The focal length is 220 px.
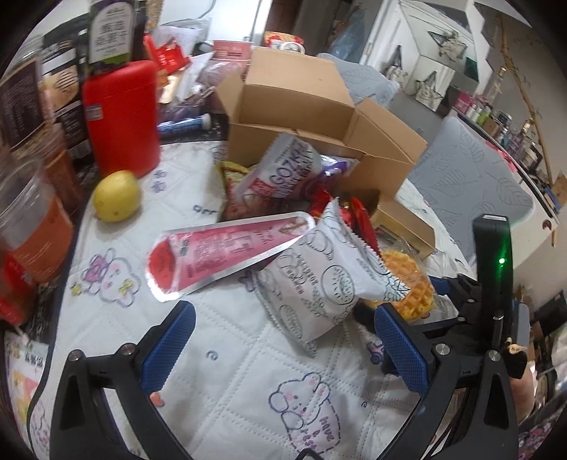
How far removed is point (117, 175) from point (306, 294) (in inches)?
8.29

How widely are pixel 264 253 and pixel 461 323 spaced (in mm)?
173

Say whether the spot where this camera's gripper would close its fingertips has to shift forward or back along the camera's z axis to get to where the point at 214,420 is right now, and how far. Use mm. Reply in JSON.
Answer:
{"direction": "back", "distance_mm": 22}

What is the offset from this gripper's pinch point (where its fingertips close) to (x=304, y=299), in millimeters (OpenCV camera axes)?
(15, 6, 11)

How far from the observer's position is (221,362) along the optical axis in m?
0.14

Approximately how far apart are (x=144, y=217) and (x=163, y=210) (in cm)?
2.4

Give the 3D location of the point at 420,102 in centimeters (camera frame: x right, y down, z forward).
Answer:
(149.9, -149.7, 165.5)

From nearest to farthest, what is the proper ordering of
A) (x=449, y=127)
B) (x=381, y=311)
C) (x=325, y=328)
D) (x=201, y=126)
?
(x=381, y=311) < (x=325, y=328) < (x=201, y=126) < (x=449, y=127)

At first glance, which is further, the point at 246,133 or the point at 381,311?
the point at 246,133

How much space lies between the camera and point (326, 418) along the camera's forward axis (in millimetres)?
125

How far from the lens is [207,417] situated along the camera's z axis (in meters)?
0.11

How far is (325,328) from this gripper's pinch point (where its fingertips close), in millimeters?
42

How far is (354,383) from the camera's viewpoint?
148mm

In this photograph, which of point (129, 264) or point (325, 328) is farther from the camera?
point (129, 264)

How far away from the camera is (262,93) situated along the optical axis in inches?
13.57

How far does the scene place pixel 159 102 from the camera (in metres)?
0.28

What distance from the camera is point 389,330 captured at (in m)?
0.09

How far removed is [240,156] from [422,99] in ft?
8.43

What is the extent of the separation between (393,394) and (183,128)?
46.2 cm

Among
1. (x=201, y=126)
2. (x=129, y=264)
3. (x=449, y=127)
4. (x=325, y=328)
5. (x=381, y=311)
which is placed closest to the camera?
(x=381, y=311)

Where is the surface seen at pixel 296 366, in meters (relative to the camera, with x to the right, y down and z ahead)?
(0.011, 0.099, 0.150)

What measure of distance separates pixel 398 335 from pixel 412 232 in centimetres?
19.4

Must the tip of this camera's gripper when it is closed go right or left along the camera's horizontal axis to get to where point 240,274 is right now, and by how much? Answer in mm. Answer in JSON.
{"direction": "left", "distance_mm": 37}

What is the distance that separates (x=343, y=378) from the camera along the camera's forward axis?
0.15 m

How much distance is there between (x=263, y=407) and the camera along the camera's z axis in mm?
124

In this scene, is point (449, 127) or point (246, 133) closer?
point (246, 133)

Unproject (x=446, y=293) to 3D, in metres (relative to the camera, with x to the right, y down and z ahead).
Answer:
(0.170, 0.056, 0.173)
